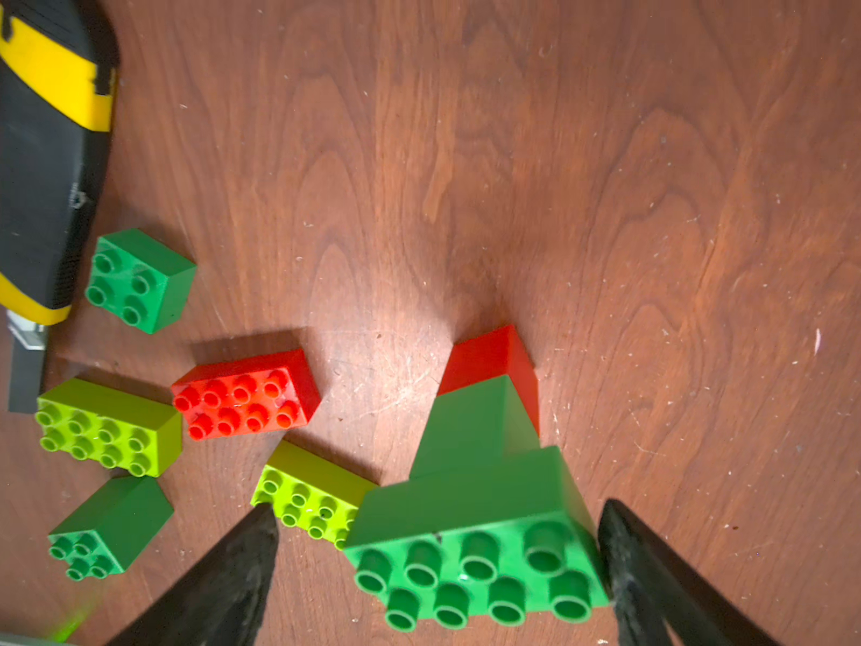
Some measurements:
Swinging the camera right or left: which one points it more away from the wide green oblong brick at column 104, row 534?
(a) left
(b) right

b

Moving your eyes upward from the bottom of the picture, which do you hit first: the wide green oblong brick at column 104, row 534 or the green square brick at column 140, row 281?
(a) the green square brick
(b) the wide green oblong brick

b

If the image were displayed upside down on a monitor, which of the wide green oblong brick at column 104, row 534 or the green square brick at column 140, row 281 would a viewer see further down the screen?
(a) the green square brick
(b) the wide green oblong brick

a

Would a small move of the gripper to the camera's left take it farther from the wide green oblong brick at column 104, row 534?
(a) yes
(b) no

b

